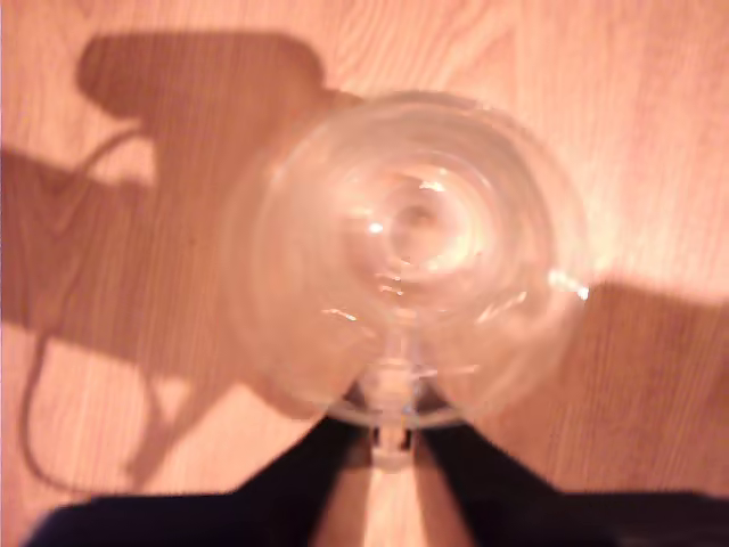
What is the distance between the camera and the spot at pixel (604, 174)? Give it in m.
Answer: 0.198 m
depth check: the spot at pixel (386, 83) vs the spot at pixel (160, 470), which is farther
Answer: The spot at pixel (160, 470)
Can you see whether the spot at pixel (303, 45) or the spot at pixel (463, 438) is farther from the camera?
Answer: The spot at pixel (303, 45)
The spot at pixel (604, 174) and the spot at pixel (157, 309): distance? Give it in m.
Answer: 0.191 m
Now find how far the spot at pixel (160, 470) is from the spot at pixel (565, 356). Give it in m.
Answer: 0.187 m
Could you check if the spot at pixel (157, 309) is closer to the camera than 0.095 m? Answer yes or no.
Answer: No
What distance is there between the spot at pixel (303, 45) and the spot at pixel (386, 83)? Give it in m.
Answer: 0.035 m
